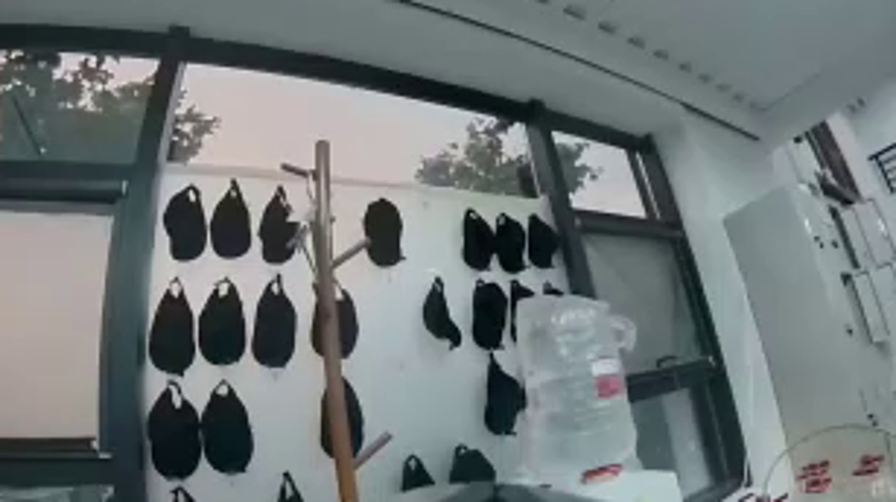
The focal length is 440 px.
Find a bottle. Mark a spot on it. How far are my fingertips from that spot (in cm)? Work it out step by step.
Where the fingertips would meet: pixel (473, 478), depth ≈ 10.7 cm
Bottle: pixel (573, 369), depth ≈ 106.3 cm
Ahead = object depth - fingertip depth = 106.3 - 10.7 = 95.6 cm
Right of the fingertips ≈ 18.7 cm
Down from the fingertips ≈ 18.7 cm
Straight-line distance = √(ahead² + right² + down²) = √(95.6² + 18.7² + 18.7²) = 99.2 cm
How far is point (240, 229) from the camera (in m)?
1.32
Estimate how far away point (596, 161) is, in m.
2.52
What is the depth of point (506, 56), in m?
1.94
